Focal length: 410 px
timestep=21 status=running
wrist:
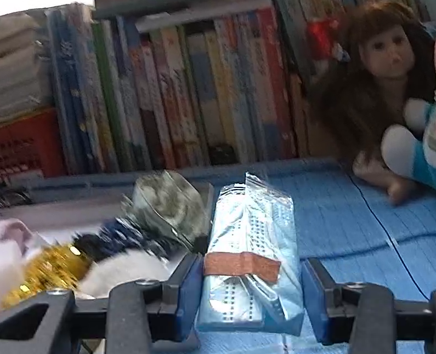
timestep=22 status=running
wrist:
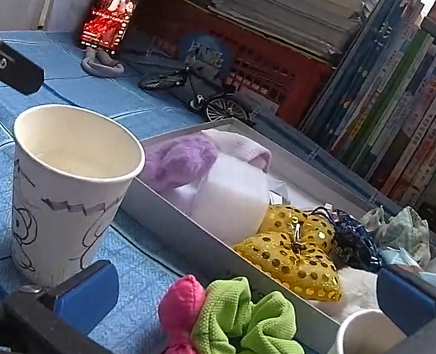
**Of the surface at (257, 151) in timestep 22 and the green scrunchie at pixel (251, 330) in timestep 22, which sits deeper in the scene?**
surface at (257, 151) in timestep 22

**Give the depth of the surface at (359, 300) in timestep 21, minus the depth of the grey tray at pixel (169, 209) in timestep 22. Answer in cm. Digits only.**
-19.6

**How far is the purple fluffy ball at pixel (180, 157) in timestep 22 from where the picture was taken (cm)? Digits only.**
31.2

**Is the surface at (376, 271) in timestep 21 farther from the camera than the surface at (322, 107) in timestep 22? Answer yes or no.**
no

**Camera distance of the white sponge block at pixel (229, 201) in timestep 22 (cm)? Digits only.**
32.1

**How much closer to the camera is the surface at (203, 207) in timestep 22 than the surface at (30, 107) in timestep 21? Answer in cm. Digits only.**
24.3

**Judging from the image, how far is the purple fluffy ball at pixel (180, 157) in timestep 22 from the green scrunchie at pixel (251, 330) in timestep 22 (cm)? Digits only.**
14.8

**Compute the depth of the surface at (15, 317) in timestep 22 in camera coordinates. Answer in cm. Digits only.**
7.7

